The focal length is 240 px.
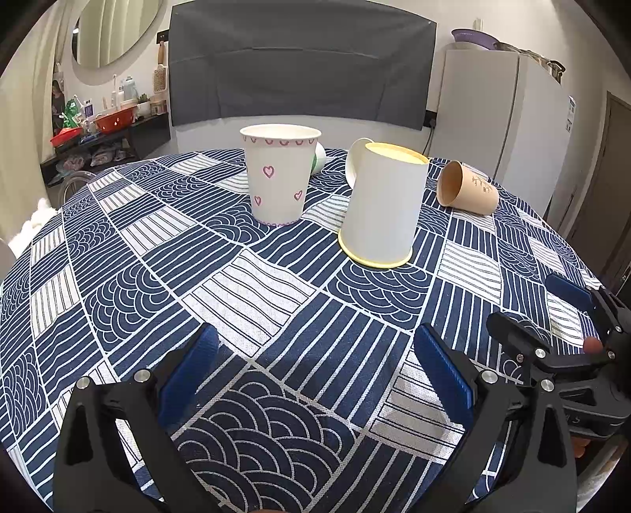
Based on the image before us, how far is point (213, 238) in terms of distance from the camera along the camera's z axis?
0.21 meters

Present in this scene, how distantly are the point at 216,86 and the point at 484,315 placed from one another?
1.09 metres

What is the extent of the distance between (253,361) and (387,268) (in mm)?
130

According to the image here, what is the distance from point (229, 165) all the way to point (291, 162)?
0.761 feet

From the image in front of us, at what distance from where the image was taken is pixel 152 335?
0.421ft

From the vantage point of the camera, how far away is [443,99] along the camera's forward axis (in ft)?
2.80

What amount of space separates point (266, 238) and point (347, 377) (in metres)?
0.14

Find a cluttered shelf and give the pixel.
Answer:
[102, 126]

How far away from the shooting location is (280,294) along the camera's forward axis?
16.9 cm

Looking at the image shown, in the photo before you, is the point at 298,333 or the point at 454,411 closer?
the point at 454,411

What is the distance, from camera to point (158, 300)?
15.1cm

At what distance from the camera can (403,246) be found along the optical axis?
0.637 feet

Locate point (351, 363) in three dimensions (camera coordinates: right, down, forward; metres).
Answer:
(0.022, 0.062, 0.132)

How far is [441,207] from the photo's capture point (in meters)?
0.31

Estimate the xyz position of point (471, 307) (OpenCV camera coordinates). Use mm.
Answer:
(132, 42, 169)

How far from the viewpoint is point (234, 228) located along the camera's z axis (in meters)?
0.23

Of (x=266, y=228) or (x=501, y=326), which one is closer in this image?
(x=501, y=326)

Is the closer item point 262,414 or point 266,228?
point 262,414
